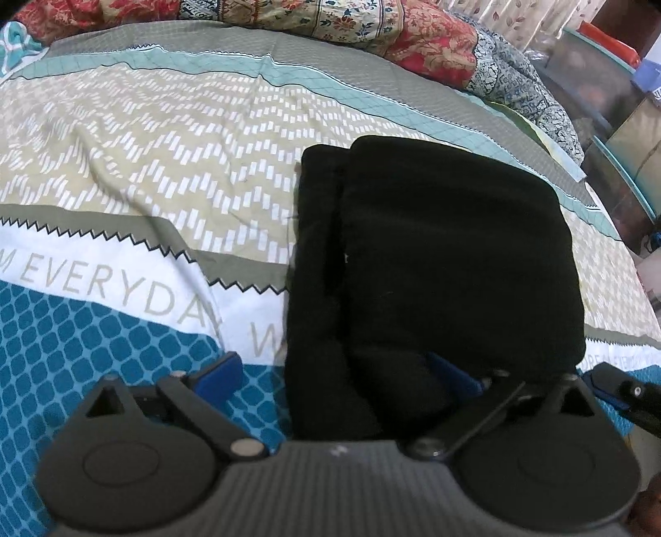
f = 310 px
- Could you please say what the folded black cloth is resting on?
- The folded black cloth is on the patterned bed cover.
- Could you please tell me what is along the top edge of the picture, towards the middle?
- Patterned, floral bedding
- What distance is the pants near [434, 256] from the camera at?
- About 0.135 m.
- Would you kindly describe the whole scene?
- A folded black piece of cloth lies on a bed covered with patterned fabric in blue, white, beige and grey. Floral bedding is bunched up at the back, and storage containers stand to the right. Dark gripper parts are visible along the bottom of the view.
